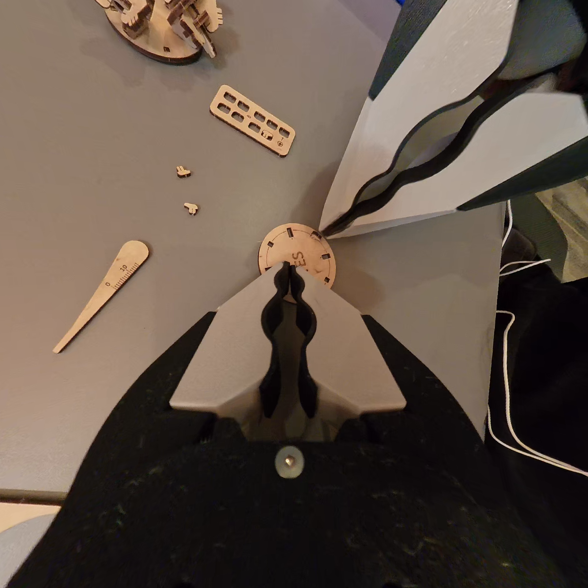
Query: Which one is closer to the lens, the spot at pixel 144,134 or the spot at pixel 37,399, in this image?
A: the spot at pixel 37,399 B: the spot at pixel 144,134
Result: A: the spot at pixel 37,399
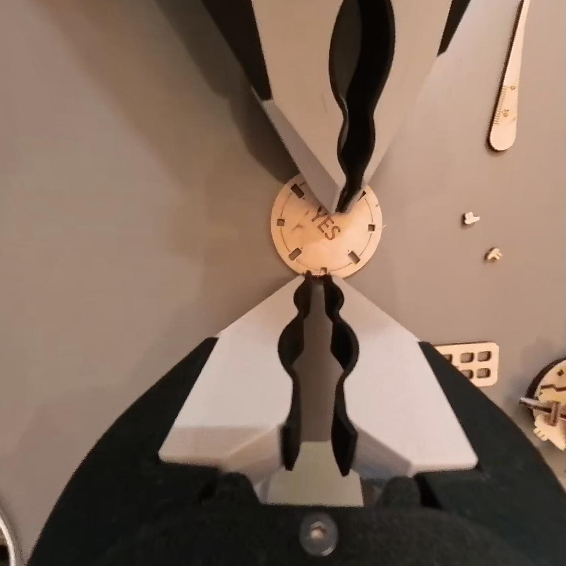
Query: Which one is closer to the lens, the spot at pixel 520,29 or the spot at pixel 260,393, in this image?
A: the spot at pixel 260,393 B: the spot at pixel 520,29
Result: A: the spot at pixel 260,393
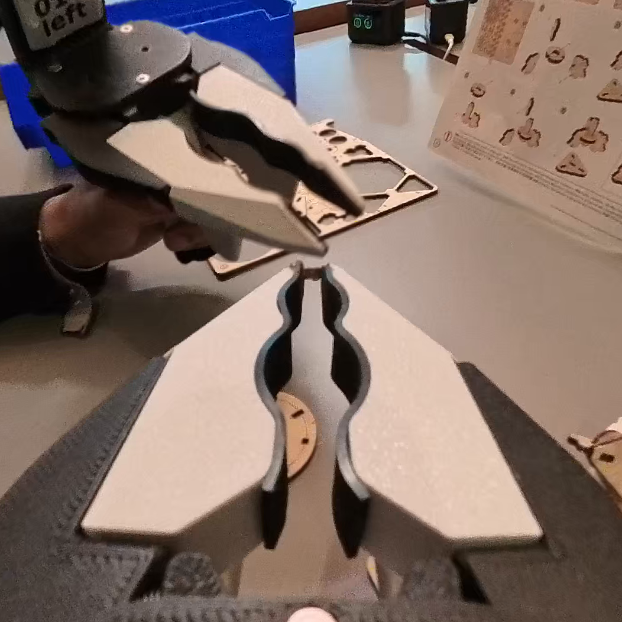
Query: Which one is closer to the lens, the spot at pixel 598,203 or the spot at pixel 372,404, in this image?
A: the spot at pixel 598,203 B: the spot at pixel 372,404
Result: B: the spot at pixel 372,404
